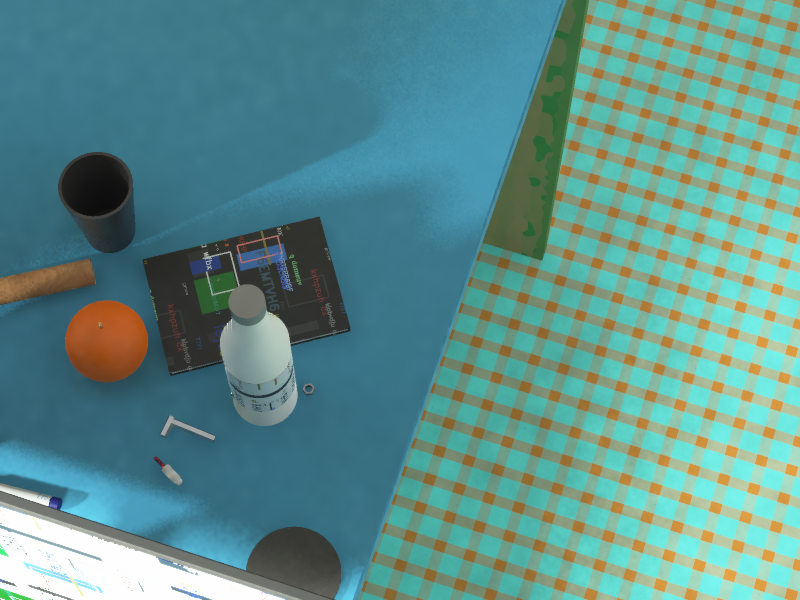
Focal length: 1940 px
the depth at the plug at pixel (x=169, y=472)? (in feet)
~5.8ft
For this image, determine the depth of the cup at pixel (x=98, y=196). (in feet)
~6.0ft
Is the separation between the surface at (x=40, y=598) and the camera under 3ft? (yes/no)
no
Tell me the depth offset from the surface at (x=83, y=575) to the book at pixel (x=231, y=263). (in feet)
~1.5ft
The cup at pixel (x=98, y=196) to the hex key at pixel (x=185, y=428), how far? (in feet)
~0.8ft
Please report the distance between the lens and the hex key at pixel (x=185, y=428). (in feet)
~5.8ft
